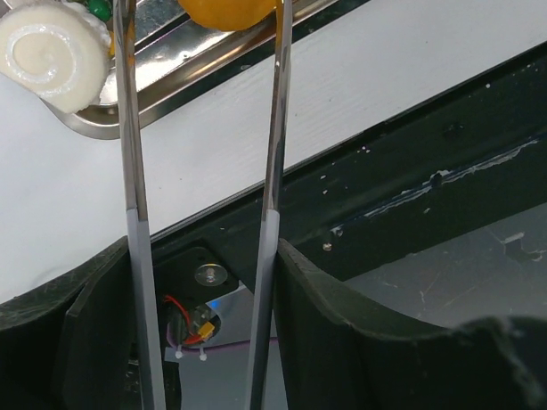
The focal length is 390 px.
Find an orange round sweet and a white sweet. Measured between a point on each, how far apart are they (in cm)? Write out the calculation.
Orange round sweet: pixel (225, 6), depth ≈ 19.4 cm
White sweet: pixel (47, 40), depth ≈ 19.7 cm
Difference across the image ≈ 9.3 cm
Depth difference = 19.7 - 19.4 = 0.3 cm
Straight-line distance = √(difference across the image² + depth difference²) = √(9.3² + 0.3²) = 9.3 cm
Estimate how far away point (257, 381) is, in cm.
11.3
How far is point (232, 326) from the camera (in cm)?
41.7
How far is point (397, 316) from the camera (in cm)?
7.6
